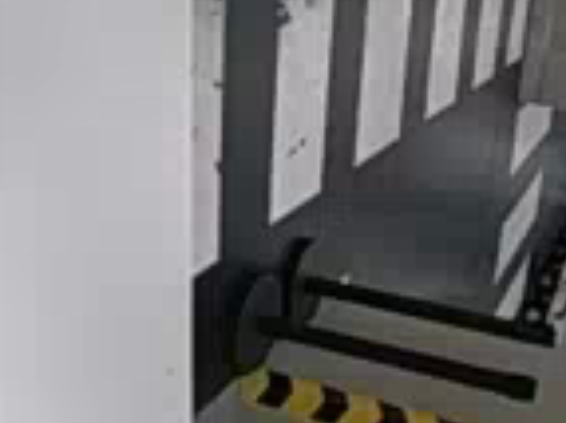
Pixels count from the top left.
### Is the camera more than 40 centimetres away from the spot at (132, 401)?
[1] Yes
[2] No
1

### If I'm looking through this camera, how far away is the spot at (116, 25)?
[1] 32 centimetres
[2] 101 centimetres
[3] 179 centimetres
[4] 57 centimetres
4

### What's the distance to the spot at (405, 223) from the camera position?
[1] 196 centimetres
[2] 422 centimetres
2

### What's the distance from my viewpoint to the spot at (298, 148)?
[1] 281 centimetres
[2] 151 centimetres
1

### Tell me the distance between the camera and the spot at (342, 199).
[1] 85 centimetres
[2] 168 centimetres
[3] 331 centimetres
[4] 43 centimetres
3

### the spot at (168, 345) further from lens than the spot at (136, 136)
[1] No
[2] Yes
2

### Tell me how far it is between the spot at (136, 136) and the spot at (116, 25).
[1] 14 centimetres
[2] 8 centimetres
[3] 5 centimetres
2

